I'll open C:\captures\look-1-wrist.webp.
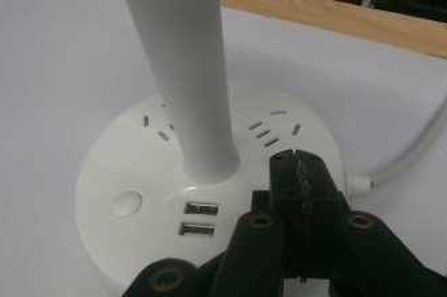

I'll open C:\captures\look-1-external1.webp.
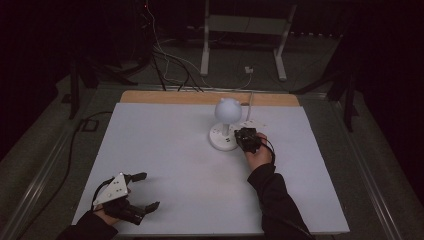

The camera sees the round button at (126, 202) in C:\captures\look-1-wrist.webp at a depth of 116 mm.
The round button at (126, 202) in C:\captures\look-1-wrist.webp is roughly 12 mm across.
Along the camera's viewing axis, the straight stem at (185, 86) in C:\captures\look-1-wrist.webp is 84 mm out.
